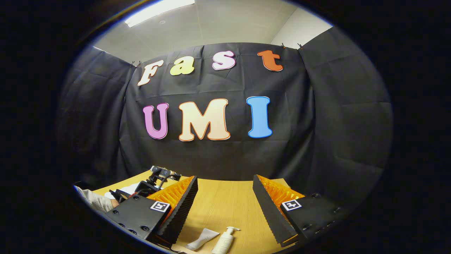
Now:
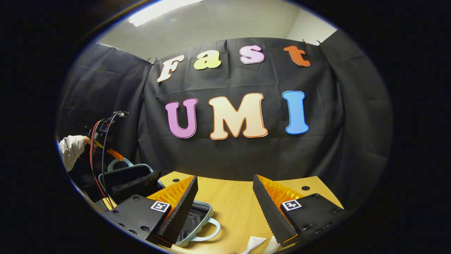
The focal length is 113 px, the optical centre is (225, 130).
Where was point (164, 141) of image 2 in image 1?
[141, 142]
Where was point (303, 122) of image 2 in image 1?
[266, 127]
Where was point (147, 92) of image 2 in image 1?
[129, 95]
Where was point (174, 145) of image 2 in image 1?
[150, 145]
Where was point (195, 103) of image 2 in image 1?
[167, 107]
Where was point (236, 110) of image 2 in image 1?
[202, 114]
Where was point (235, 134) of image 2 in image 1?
[200, 137]
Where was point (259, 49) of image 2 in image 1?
[232, 55]
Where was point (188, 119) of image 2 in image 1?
[161, 122]
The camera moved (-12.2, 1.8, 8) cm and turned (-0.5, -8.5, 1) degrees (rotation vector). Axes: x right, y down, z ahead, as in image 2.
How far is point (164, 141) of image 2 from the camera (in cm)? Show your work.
Same point in image 1: (141, 142)
Lens distortion: too large to triangulate
Depth ≈ 83.9 cm
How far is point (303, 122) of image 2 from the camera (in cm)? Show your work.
Same point in image 1: (266, 127)
Lens distortion: too large to triangulate
Depth ≈ 62.5 cm
